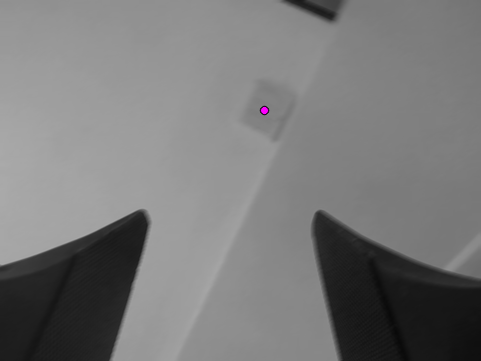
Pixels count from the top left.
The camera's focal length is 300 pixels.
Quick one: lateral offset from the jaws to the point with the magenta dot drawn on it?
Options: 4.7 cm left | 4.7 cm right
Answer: 4.7 cm right
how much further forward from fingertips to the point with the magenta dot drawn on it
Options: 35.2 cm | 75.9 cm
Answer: 35.2 cm
